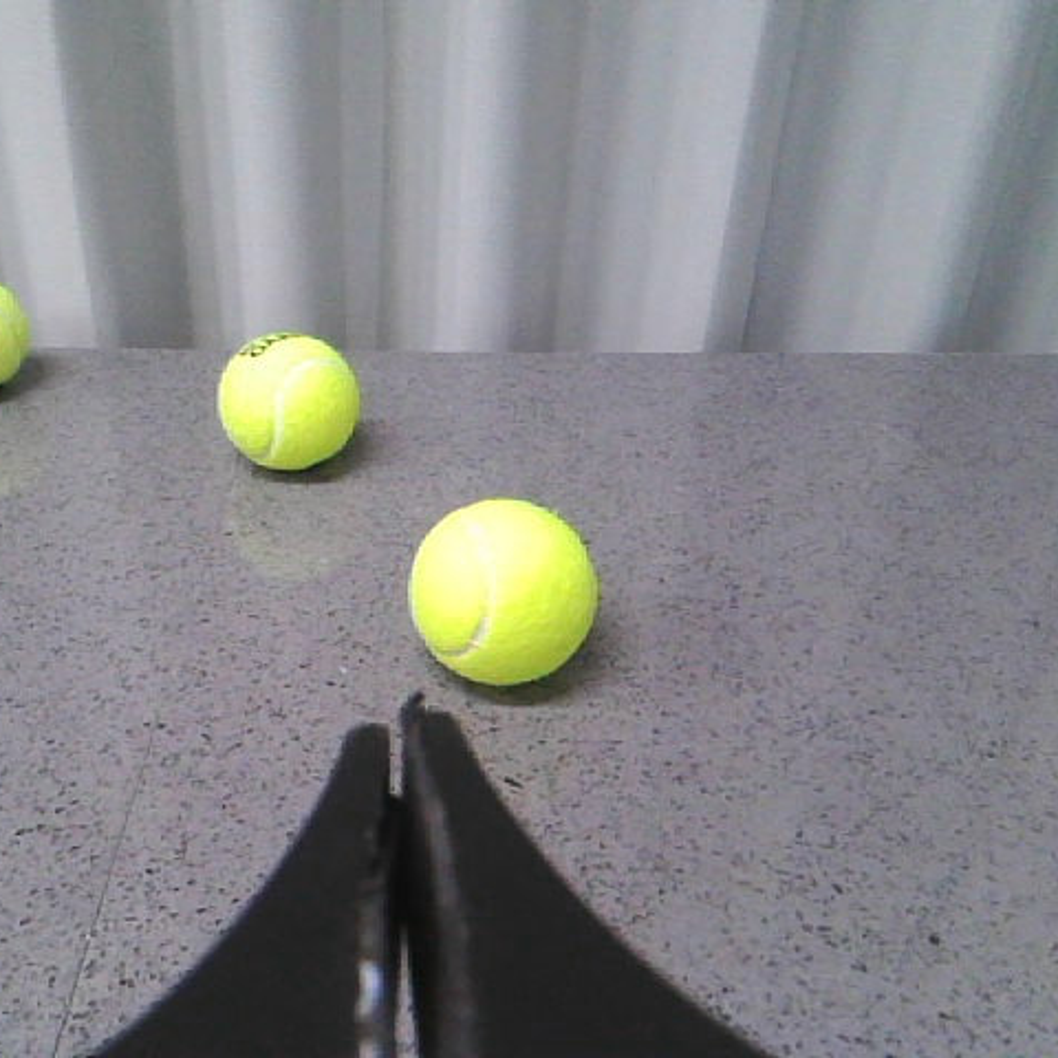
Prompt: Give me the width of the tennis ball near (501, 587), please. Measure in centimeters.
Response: My estimate is 6.6 centimeters.

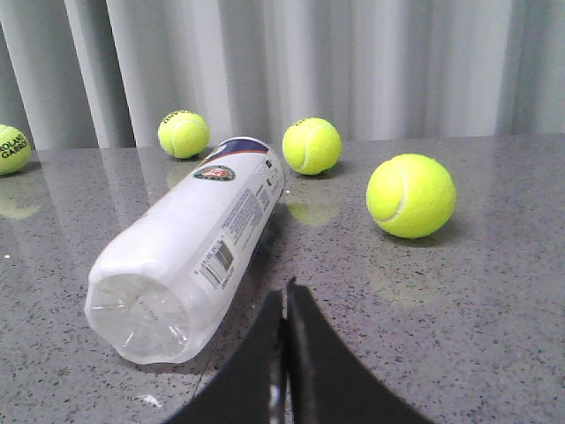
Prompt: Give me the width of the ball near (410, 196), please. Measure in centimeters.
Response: My estimate is 6.7 centimeters.

